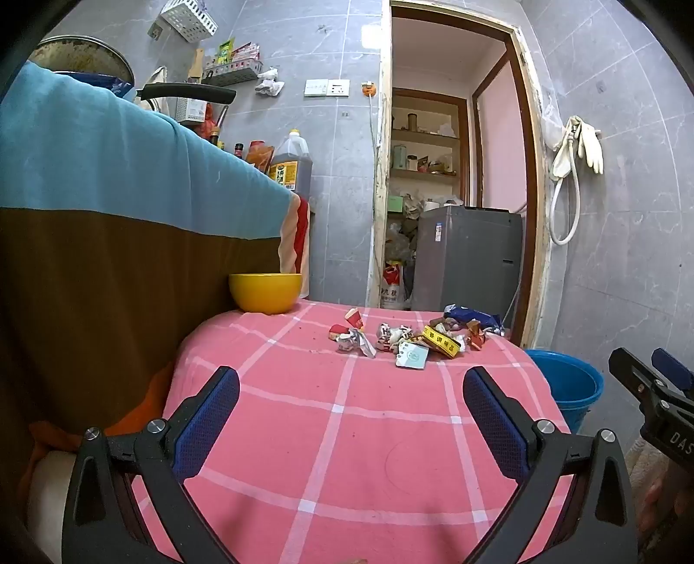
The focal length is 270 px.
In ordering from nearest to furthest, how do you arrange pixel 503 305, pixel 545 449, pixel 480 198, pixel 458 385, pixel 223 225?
1. pixel 545 449
2. pixel 458 385
3. pixel 223 225
4. pixel 503 305
5. pixel 480 198

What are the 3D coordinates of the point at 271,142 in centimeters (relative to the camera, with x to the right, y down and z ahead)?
(-28.5, -55.6, 84.7)

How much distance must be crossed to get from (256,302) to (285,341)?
116 millimetres

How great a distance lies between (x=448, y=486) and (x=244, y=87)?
4.205ft

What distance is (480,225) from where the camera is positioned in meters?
1.225

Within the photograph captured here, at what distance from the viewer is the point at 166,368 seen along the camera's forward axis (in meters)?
0.255

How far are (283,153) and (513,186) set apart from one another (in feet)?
4.542

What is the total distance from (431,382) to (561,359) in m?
0.484

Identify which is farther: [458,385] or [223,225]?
[223,225]

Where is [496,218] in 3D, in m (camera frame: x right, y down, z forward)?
(0.787, -0.392, 1.219)

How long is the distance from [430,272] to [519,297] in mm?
541

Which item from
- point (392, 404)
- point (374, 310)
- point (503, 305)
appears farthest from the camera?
point (503, 305)

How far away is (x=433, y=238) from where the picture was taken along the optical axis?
139.0 cm

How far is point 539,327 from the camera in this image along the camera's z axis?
92.2 cm

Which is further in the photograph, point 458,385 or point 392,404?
point 458,385

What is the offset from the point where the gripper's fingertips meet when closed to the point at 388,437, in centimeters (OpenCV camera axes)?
(3.1, 7.7, 5.2)

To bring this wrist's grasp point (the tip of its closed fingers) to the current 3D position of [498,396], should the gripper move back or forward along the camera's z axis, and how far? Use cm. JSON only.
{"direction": "back", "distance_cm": 4.8}

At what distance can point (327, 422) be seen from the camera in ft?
0.646

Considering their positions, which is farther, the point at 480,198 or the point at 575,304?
the point at 480,198

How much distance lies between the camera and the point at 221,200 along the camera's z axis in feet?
0.968

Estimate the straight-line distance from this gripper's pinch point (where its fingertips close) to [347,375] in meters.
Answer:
0.140

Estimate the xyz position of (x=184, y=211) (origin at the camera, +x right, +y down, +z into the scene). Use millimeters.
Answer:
(-170, -84, 229)

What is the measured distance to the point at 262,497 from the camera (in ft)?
0.389

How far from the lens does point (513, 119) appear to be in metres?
1.180

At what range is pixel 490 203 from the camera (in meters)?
1.689

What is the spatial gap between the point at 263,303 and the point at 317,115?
78.3 centimetres

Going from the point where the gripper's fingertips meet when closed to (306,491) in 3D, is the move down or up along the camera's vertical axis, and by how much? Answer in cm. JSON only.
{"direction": "down", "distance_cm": 8.7}
